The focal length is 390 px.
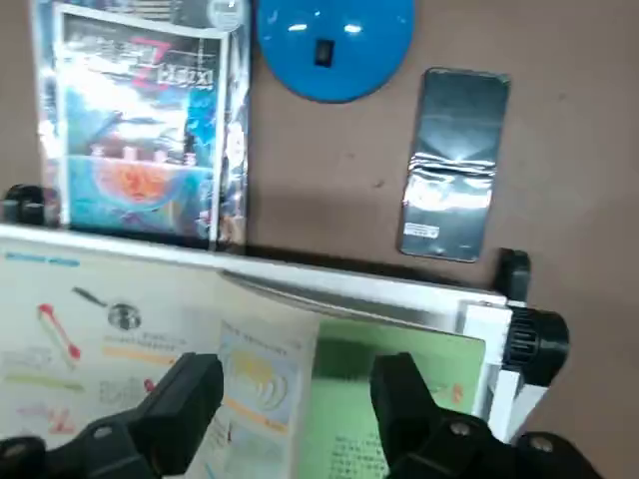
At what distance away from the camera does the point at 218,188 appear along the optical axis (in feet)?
1.207

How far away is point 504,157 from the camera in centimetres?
34.6

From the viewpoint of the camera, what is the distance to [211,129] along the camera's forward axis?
0.360m

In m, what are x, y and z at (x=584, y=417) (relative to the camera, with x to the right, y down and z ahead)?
(0.254, 0.169, 0.371)

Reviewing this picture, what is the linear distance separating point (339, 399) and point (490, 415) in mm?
115

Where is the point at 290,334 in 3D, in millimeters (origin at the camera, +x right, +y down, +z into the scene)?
(-18, 50, 212)

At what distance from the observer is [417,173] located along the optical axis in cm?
35.1

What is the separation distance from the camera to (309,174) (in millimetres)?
368

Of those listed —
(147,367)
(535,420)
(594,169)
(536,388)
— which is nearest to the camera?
(536,388)

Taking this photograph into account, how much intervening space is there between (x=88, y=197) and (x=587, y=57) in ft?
1.507

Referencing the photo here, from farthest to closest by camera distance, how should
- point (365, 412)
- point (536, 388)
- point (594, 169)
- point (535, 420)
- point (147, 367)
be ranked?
point (535, 420) > point (594, 169) > point (147, 367) > point (536, 388) > point (365, 412)

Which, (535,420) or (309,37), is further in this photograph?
(535,420)

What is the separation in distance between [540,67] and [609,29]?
0.059 meters

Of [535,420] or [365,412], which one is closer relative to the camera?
[365,412]

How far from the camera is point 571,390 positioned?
36.8 centimetres

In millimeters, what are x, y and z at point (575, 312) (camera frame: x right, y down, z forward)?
(236, 65, 357)

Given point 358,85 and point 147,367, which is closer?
point 147,367

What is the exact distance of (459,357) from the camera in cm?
19.9

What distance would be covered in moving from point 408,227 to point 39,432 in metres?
0.340

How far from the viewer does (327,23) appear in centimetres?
33.9

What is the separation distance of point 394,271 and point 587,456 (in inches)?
10.38

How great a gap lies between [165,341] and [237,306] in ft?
0.236

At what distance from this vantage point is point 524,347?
9.36 inches
